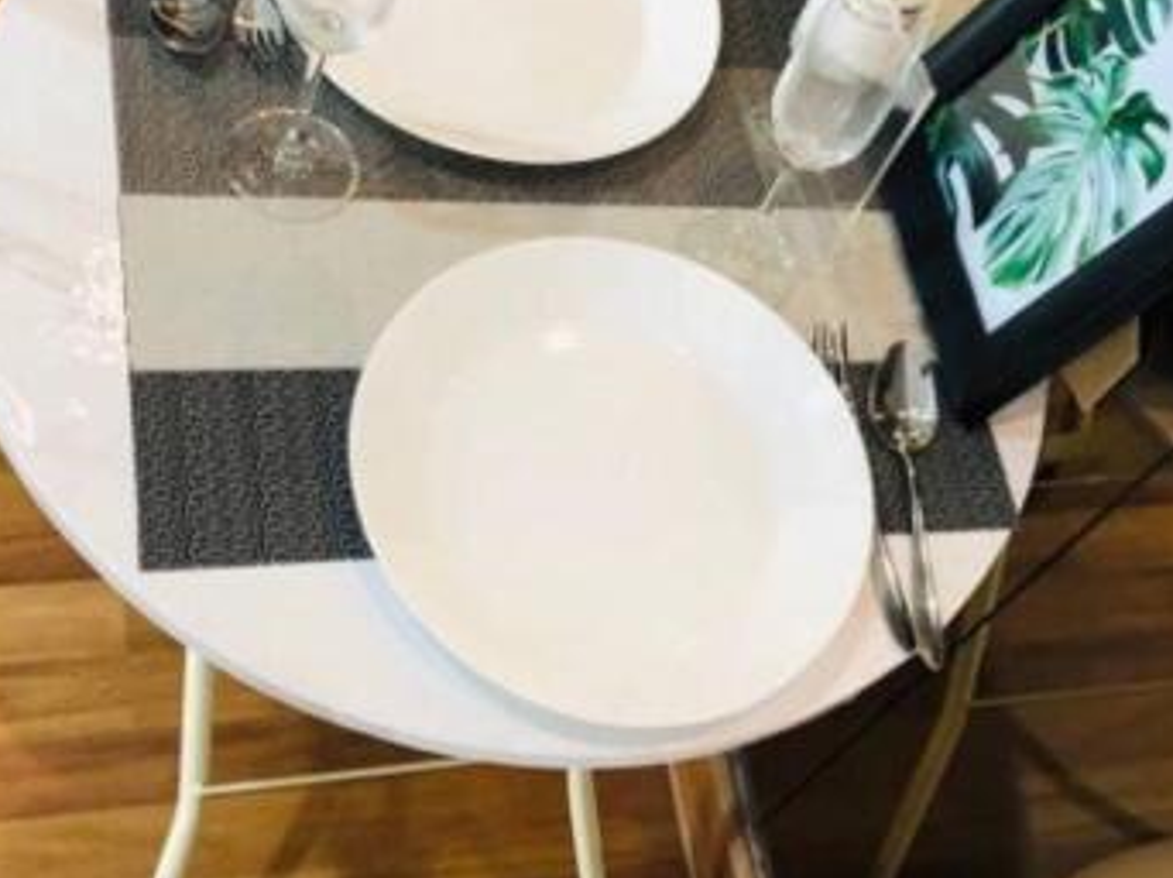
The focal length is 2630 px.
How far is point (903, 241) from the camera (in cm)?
142.5
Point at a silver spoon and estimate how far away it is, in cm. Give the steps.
Location: (907, 440)
Opposite edges: (900, 344), (931, 667)
Span in the image = √((931 - 900)² + (667 - 344)²) = 324 px
Actual span ≈ 16.5 cm
Depth = focal length × actual span / span in the image = 2630 × 16.5 / 324 = 133.9 cm
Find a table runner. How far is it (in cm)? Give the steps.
Location: (344, 272)
Opposite edges: (125, 272), (886, 231)
Span in the image = √((886 - 125)² + (272 - 231)²) = 762 px
Actual span ≈ 37.5 cm
Depth = focal length × actual span / span in the image = 2630 × 37.5 / 762 = 129.4 cm
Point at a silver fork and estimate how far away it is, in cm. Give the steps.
Location: (883, 550)
Opposite edges: (821, 320), (907, 653)
Span in the image = √((907 - 821)² + (653 - 320)²) = 344 px
Actual span ≈ 17.8 cm
Depth = focal length × actual span / span in the image = 2630 × 17.8 / 344 = 136.1 cm
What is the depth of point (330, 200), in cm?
132.3
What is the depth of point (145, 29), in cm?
135.4
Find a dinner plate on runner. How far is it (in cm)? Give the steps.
Location: (612, 485)
Opposite edges: (385, 334), (838, 629)
Span in the image = √((838 - 385)² + (629 - 334)²) = 541 px
Actual span ≈ 25.9 cm
Depth = focal length × actual span / span in the image = 2630 × 25.9 / 541 = 125.9 cm
